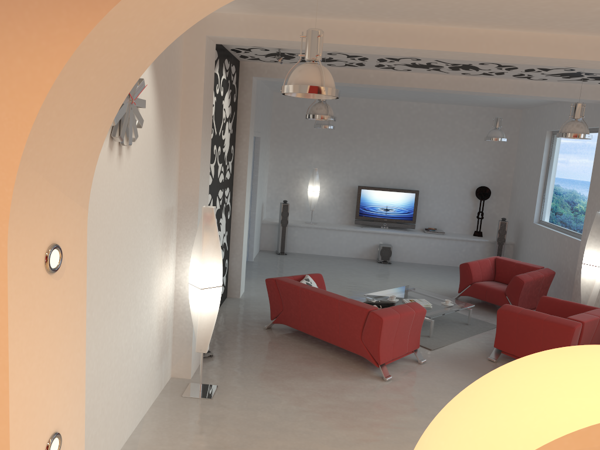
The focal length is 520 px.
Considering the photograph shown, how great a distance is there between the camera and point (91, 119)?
5.80 feet

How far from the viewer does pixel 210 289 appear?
4.71 meters

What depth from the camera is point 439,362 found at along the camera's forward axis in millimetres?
6062

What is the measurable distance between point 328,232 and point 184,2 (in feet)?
32.5

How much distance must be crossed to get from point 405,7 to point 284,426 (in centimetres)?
357

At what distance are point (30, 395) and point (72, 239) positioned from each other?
0.55 meters

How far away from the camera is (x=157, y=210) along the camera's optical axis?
14.3ft

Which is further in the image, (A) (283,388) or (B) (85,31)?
(A) (283,388)

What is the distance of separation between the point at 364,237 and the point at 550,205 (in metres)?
3.75

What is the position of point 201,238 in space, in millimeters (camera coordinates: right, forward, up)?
(-873, 4620, -122)

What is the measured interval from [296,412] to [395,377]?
4.52ft

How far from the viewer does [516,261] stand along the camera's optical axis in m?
8.69

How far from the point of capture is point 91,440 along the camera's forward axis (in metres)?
3.41

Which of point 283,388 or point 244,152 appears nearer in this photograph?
point 283,388

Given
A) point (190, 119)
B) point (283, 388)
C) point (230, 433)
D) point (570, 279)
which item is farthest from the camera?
point (570, 279)

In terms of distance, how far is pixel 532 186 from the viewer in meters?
10.5

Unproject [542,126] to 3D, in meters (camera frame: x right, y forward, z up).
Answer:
(4.77, 10.24, 1.93)

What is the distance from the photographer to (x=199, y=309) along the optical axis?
15.4ft

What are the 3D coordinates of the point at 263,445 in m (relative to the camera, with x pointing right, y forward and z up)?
(-0.29, 4.15, -1.76)

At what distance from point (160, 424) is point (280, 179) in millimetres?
8116

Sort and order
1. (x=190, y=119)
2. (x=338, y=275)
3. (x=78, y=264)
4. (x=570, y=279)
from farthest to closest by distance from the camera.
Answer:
1. (x=338, y=275)
2. (x=570, y=279)
3. (x=190, y=119)
4. (x=78, y=264)

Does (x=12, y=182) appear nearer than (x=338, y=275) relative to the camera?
Yes

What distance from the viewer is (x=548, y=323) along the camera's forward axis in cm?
571
